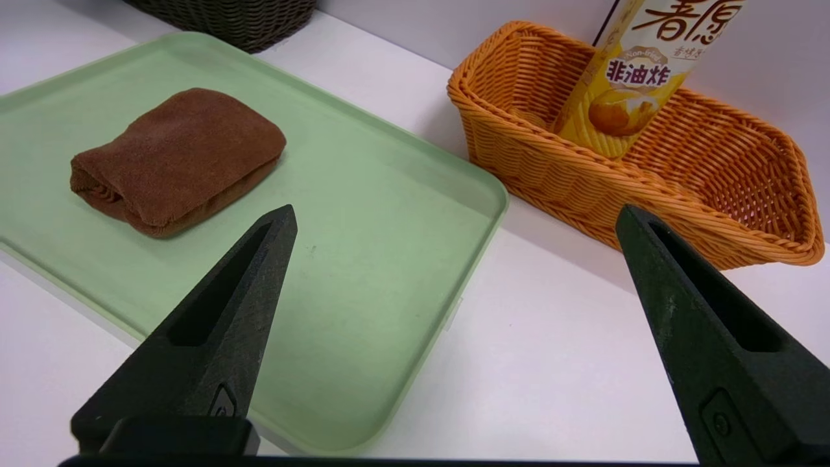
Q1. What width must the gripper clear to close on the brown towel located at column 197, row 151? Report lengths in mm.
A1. 84 mm

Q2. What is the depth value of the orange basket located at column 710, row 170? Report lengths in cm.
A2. 41.7 cm

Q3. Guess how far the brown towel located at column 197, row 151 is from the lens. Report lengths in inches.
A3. 10.8 in

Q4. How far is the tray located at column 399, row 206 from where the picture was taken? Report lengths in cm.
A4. 34.8 cm

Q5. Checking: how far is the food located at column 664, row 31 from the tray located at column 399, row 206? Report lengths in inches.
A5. 8.8 in

